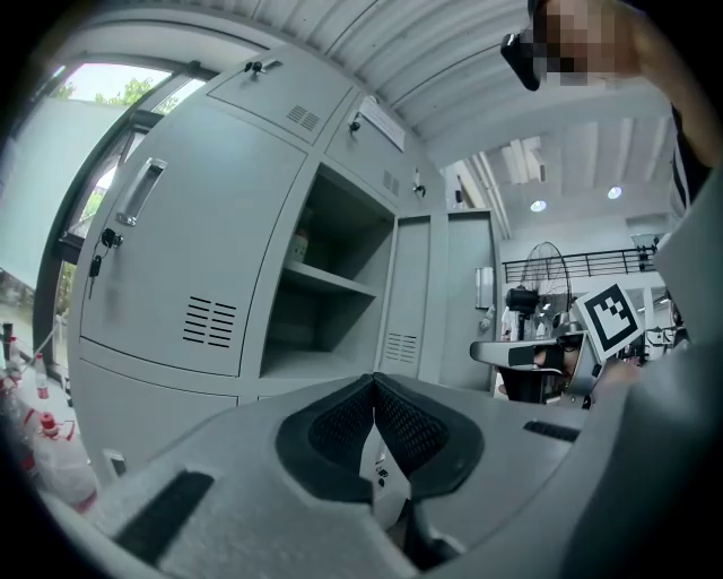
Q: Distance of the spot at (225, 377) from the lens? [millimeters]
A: I'd estimate 186 mm.
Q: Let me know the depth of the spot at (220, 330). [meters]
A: Roughly 0.191 m from the viewpoint.
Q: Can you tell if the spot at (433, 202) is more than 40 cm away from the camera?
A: yes
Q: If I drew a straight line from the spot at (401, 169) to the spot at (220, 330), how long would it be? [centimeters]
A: Estimated: 63.2 cm.
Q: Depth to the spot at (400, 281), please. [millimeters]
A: Estimated at 411 mm.
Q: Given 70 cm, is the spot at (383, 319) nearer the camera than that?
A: yes
